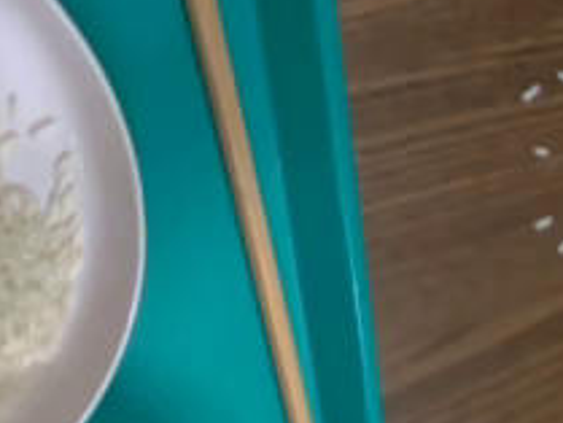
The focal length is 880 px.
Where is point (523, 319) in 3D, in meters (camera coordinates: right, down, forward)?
(0.082, 0.037, 0.300)

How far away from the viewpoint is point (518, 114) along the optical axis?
0.862 ft

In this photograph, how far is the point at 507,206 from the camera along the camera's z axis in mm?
276

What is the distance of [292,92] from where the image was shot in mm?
225

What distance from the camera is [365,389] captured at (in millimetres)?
267

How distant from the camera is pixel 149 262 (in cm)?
23.7

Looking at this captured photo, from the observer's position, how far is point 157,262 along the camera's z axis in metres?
0.238

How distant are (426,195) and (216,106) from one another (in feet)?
0.249

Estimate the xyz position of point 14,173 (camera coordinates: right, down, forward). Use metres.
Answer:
(-0.064, -0.009, 0.206)

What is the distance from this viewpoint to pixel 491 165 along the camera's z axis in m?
0.267

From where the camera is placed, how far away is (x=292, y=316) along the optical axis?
26.1 cm

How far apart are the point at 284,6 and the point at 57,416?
12.1 cm

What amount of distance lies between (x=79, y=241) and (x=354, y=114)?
0.082 meters

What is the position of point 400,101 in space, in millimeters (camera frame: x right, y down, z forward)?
(32, -30, 247)

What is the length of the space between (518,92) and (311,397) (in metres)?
0.112

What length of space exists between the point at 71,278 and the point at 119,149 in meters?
0.041

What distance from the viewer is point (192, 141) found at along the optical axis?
0.227 meters
